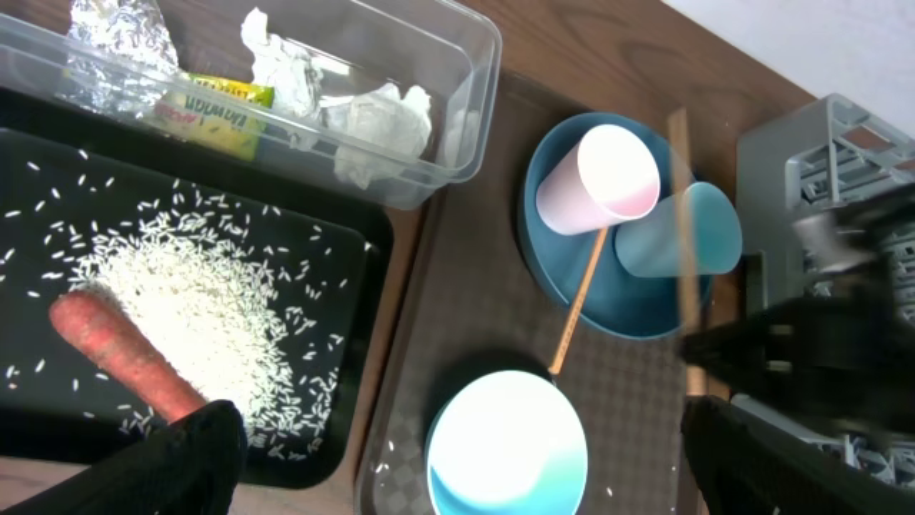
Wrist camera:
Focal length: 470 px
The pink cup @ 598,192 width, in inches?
Approximately 3.8 in.

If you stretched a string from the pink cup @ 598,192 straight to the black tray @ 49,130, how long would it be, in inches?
Approximately 14.7 in.

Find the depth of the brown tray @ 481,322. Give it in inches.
Approximately 14.9 in.

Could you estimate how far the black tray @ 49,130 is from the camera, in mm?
Approximately 294 mm.

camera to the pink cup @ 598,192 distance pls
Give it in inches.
Approximately 13.9 in.

